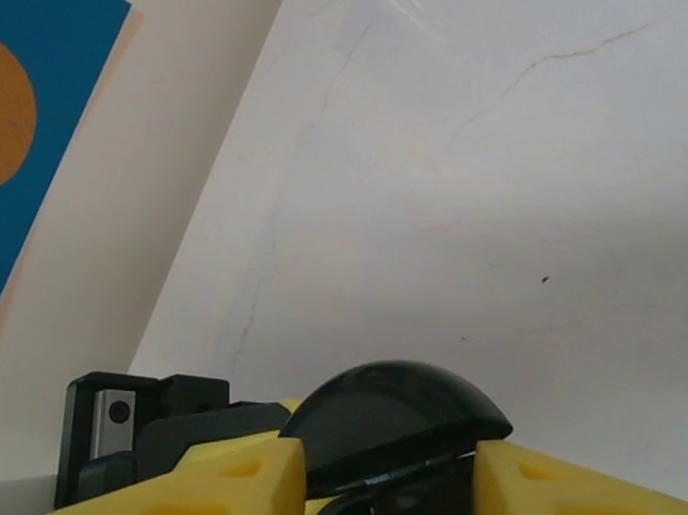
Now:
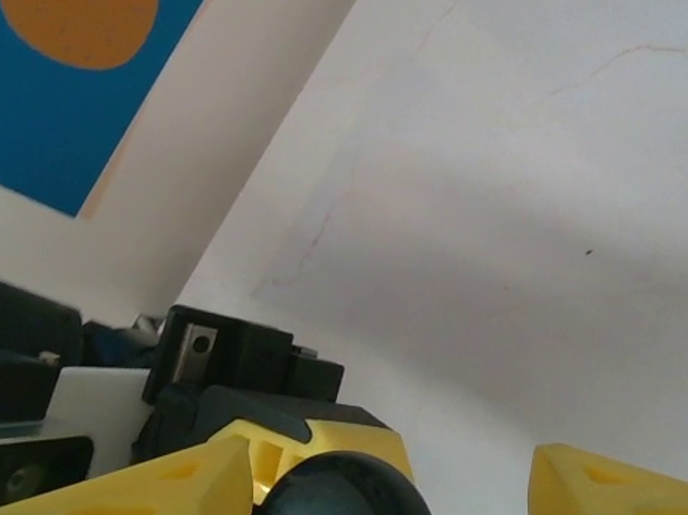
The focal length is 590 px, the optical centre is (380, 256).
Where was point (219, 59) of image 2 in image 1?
[114, 160]
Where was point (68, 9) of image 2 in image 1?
out of view
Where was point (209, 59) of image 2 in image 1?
[103, 162]
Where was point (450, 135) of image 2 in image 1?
[369, 188]
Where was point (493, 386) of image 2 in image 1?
hidden
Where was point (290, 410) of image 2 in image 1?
moved
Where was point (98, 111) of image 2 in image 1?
out of view
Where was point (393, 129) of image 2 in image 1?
[309, 195]
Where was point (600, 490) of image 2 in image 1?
on the gripper
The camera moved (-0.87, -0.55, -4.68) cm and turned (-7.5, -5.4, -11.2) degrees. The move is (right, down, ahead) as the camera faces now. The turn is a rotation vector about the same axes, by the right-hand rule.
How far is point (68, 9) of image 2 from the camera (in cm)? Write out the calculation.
In image 1: out of view, so can't triangulate
Depth ≈ 60.1 cm
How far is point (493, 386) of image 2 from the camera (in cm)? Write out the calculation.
In image 1: hidden, so can't triangulate
Depth ≈ 33.9 cm
